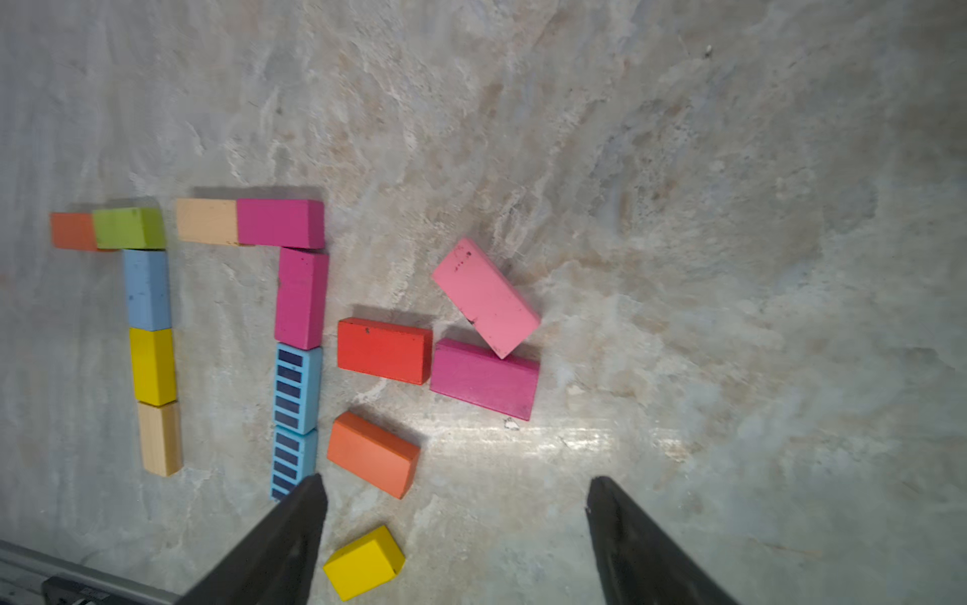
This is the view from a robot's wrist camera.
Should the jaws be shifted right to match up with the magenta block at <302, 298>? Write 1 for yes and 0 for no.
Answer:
0
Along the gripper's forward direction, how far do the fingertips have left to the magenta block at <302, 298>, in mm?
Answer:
140 millimeters more.
